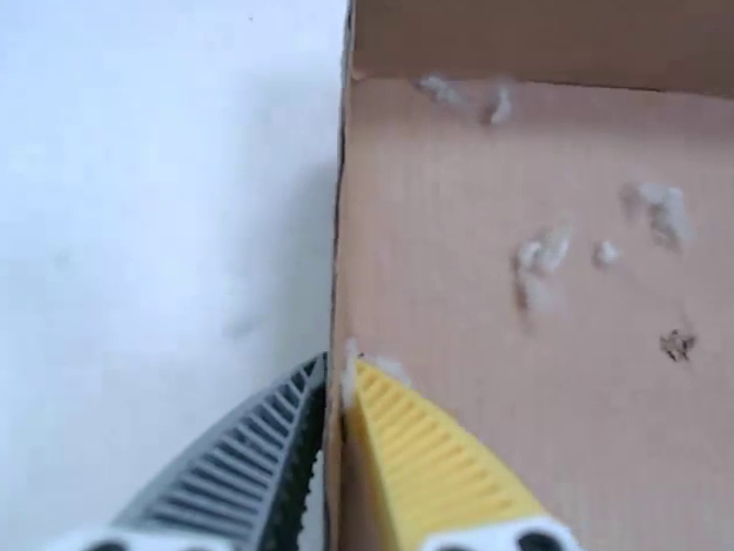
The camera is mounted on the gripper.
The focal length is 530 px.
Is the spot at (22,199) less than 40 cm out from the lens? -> yes
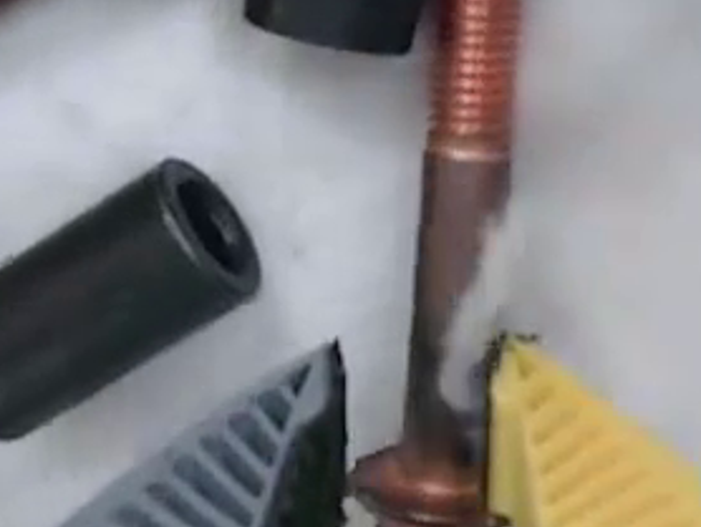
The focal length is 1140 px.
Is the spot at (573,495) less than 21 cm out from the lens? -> yes
